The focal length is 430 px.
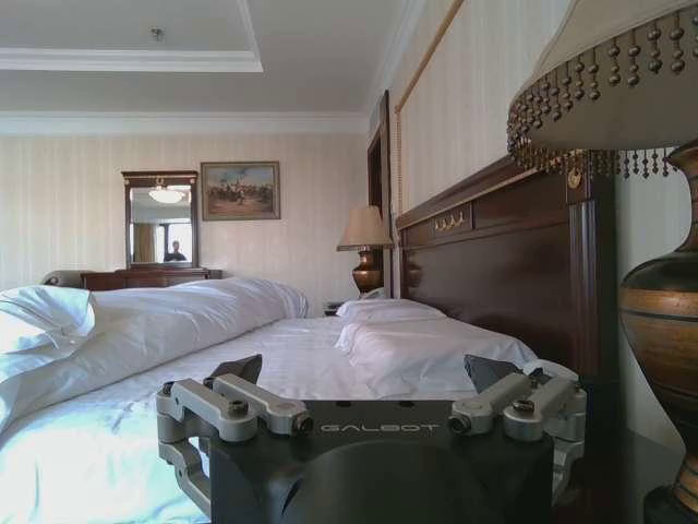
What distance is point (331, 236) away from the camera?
173.83 inches

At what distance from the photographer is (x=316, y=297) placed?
14.407 feet

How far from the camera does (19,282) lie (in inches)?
162.47

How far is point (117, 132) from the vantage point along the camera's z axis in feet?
13.941

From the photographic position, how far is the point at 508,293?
1.287 metres

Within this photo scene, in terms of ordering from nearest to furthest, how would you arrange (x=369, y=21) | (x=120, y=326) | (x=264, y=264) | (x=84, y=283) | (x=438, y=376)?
(x=438, y=376) < (x=120, y=326) < (x=369, y=21) < (x=84, y=283) < (x=264, y=264)

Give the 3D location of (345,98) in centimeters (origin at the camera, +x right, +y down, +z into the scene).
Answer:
(0.5, -158.5, 408.4)

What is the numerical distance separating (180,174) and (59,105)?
1.225 meters

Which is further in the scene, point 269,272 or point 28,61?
point 269,272

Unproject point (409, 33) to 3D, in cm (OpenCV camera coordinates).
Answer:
(39.9, -142.3, 261.9)

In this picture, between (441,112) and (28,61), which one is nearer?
(441,112)

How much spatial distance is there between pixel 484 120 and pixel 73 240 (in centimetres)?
417.3

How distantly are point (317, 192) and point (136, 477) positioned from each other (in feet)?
12.402

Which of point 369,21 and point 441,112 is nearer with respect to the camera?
point 441,112

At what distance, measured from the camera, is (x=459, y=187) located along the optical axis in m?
1.603

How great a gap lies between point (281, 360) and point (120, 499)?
645mm

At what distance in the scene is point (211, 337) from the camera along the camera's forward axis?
166.9 centimetres

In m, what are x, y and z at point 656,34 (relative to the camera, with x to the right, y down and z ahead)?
(0.207, -0.153, 0.283)

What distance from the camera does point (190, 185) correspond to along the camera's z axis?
4269mm

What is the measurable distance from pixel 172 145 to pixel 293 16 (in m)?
2.122

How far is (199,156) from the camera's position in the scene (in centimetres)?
431.7

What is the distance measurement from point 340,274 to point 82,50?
2.881 metres

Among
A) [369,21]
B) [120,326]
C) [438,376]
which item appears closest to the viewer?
[438,376]
